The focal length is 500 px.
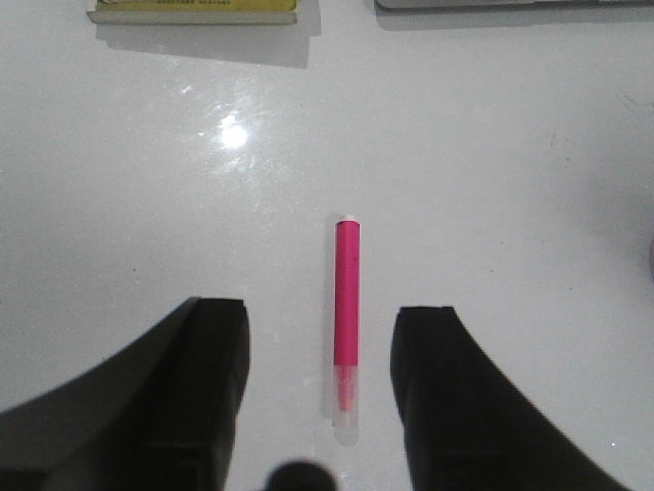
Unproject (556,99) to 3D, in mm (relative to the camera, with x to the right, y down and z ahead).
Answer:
(174, -94, 386)

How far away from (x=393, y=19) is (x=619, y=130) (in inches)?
7.54

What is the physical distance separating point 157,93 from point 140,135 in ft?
0.12

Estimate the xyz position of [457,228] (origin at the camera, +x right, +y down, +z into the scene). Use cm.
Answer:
(9.0, 0.4, 35.0)

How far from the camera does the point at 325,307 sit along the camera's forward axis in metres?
0.33

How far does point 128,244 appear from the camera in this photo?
1.091 feet

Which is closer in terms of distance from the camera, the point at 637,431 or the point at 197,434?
the point at 197,434

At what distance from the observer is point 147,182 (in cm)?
34.7

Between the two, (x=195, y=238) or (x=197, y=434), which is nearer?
(x=197, y=434)

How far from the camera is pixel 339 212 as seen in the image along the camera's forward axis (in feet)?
1.15

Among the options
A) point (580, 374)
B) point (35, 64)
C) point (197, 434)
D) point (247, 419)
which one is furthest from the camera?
point (35, 64)

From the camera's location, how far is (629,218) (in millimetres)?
360

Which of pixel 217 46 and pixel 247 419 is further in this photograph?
pixel 217 46

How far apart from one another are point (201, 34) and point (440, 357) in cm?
35.5

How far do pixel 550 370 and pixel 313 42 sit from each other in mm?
288

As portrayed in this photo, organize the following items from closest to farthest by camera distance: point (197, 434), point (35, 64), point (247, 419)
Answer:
point (197, 434) → point (247, 419) → point (35, 64)

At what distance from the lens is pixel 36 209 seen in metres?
0.34

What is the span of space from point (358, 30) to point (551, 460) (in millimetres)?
373

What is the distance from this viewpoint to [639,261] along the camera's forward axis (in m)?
0.35

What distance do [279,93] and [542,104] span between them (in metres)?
0.20

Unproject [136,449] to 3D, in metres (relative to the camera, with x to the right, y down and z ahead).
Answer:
(-0.028, 0.034, 0.075)

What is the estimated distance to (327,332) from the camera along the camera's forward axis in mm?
323

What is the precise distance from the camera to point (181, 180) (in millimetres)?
349
